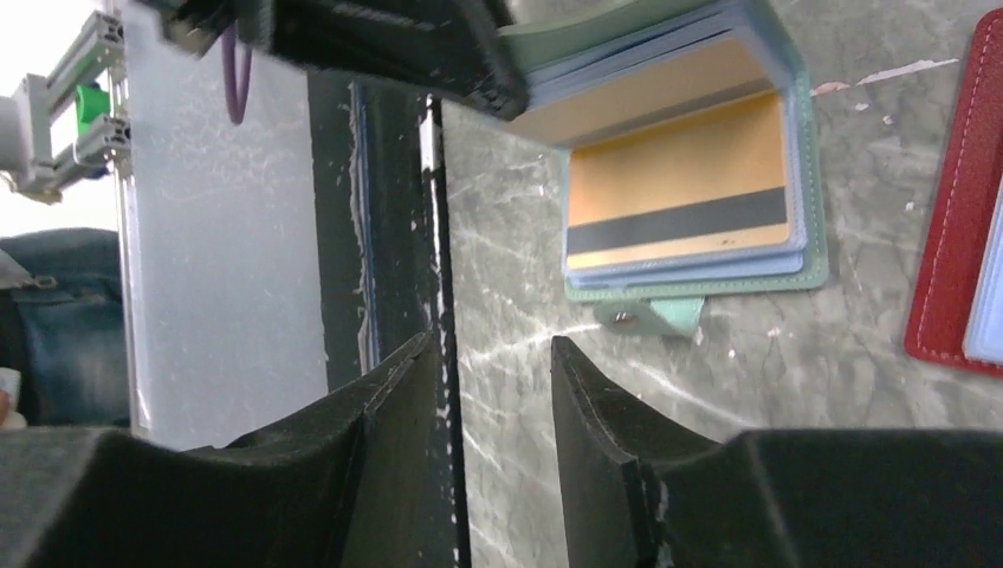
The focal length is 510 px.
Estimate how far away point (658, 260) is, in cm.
19.6
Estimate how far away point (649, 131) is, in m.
0.20
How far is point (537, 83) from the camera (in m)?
0.17
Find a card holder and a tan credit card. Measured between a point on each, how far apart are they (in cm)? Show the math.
Card holder: pixel (970, 178), depth ≈ 14.9 cm
Tan credit card: pixel (677, 192), depth ≈ 19.4 cm
Gap in the image plane ≈ 7.2 cm
Depth gap = 19.4 - 14.9 = 4.5 cm
Total distance = sqrt(gap in the image plane^2 + depth gap^2) = sqrt(7.2^2 + 4.5^2) = 8.5 cm
